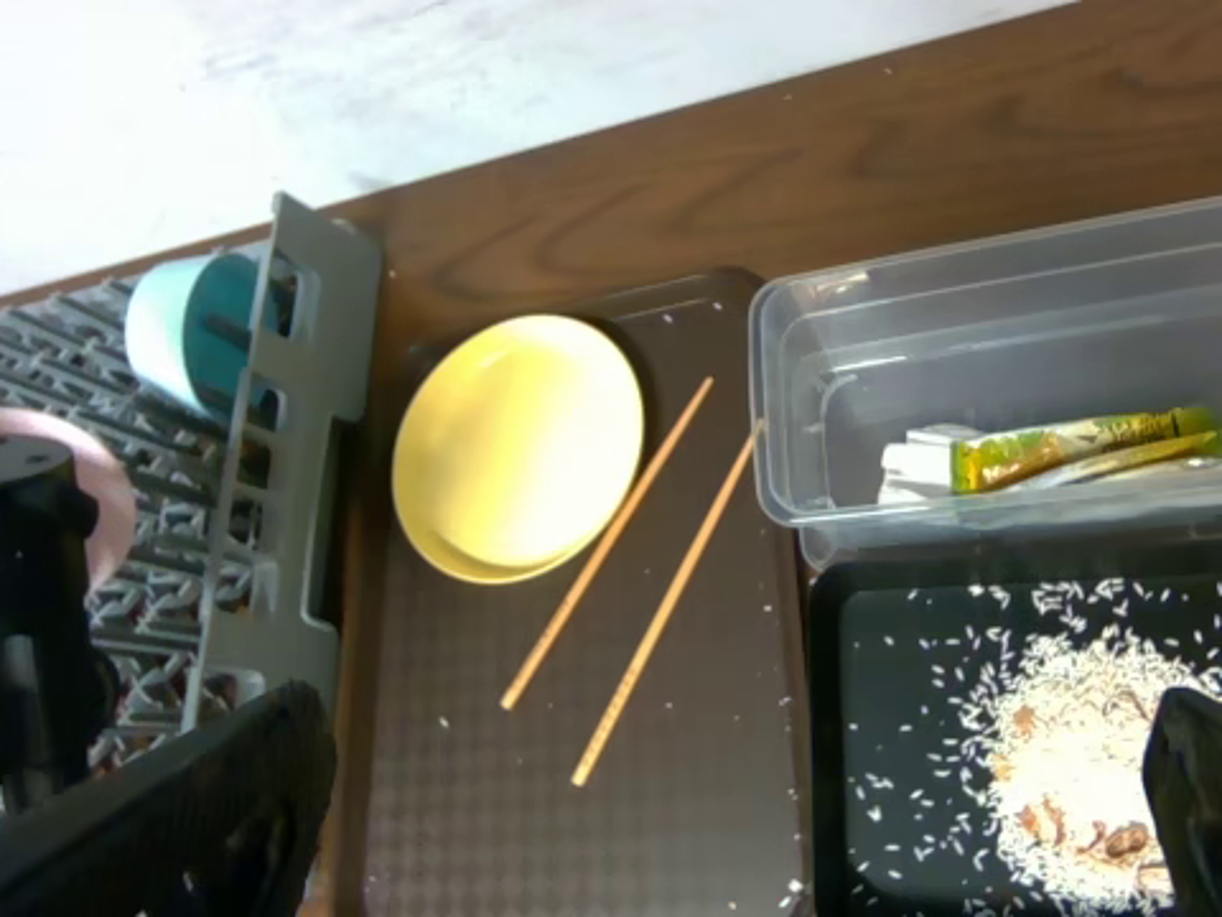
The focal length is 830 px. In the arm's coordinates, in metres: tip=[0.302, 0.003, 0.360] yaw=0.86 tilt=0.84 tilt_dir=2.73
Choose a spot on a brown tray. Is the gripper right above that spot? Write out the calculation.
Brown tray: at (665, 841)
Going straight down, the gripper lands at: (952, 771)
Error right in the picture ≈ -0.154 m
Error up in the picture ≈ -0.037 m
Picture right, in the arm's axes = (cos(yaw), sin(yaw)) = (cos(0.86), sin(0.86)) = (0.652, 0.758)
Picture up, in the arm's axes = (-sin(yaw), cos(yaw)) = (-0.758, 0.652)
Move = error right × picture right + error up × picture up = -0.154 × (0.652, 0.758) + (-0.037) × (-0.758, 0.652) = (-0.072, -0.141) m
New position = tip + move = (0.302, 0.003) + (-0.072, -0.141) = (0.230, -0.138) m
Distance to move = √((-0.072)² + (-0.141)²) = 0.158 m
Lined up (within 0.02 m)? 0.158 ≥ 0.02, so no
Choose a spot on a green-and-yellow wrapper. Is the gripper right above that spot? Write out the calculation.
Green-and-yellow wrapper: at (999, 459)
Going straight down, the gripper lands at: (952, 771)
Error right in the picture ≈ 0.038 m
Error up in the picture ≈ 0.152 m
Picture right, in the arm's axes = (cos(yaw), sin(yaw)) = (cos(0.86), sin(0.86)) = (0.652, 0.758)
Picture up, in the arm's axes = (-sin(yaw), cos(yaw)) = (-0.758, 0.652)
Move = error right × picture right + error up × picture up = 0.038 × (0.652, 0.758) + 0.152 × (-0.758, 0.652) = (-0.090, 0.128) m
New position = tip + move = (0.302, 0.003) + (-0.090, 0.128) = (0.212, 0.131) m
Distance to move = √((-0.090)² + 0.128²) = 0.156 m
Lined up (within 0.02 m)? 0.156 ≥ 0.02, so no
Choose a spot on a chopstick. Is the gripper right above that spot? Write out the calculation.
Chopstick: at (670, 441)
Going straight down, the gripper lands at: (952, 771)
Error right in the picture ≈ -0.158 m
Error up in the picture ≈ 0.197 m
Picture right, in the arm's axes = (cos(yaw), sin(yaw)) = (cos(0.86), sin(0.86)) = (0.652, 0.758)
Picture up, in the arm's axes = (-sin(yaw), cos(yaw)) = (-0.758, 0.652)
Move = error right × picture right + error up × picture up = -0.158 × (0.652, 0.758) + 0.197 × (-0.758, 0.652) = (-0.252, 0.009) m
New position = tip + move = (0.302, 0.003) + (-0.252, 0.009) = (0.050, 0.012) m
Distance to move = √((-0.252)² + 0.009²) = 0.252 m
Lined up (within 0.02 m)? 0.252 ≥ 0.02, so no
